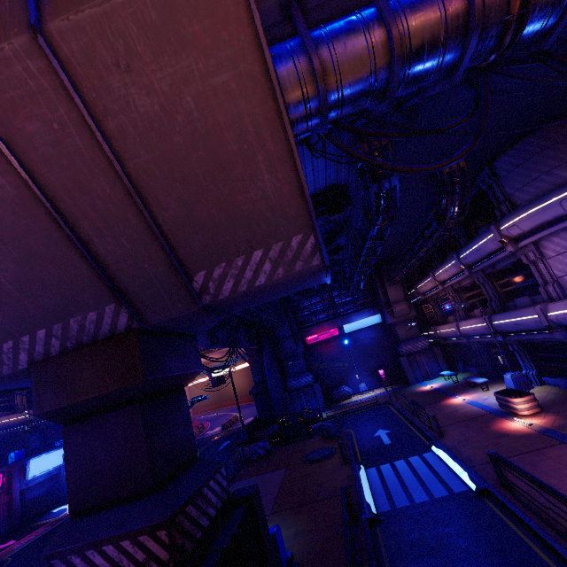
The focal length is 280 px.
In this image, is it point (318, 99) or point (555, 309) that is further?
point (555, 309)

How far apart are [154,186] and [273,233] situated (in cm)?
224

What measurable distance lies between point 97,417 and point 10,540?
83.1ft

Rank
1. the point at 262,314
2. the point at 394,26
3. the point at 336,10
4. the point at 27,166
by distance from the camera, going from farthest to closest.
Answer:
the point at 262,314
the point at 336,10
the point at 394,26
the point at 27,166

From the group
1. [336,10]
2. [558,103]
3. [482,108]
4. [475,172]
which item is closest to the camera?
[336,10]

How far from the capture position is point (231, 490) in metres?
16.0

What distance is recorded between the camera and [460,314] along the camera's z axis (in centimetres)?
2350

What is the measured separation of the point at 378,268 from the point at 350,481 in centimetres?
2191

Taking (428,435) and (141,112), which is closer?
(141,112)

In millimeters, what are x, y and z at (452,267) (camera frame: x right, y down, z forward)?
(12464, -1145, 20938)

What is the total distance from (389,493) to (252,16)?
1474 cm

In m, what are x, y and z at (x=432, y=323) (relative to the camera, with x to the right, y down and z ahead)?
(16.17, 4.37, 30.70)

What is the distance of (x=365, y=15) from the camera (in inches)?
216

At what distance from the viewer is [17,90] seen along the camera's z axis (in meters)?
4.11

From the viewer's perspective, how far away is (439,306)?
28.1 meters

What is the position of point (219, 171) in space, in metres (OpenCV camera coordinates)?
(-1.11, -1.94, 4.90)

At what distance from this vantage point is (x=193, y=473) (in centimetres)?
707

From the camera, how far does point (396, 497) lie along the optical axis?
1079 centimetres

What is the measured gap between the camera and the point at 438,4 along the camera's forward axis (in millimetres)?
5328

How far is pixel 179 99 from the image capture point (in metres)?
4.34

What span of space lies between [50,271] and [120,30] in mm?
4285

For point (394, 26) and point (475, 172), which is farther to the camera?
point (475, 172)

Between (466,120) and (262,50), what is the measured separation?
5327 mm
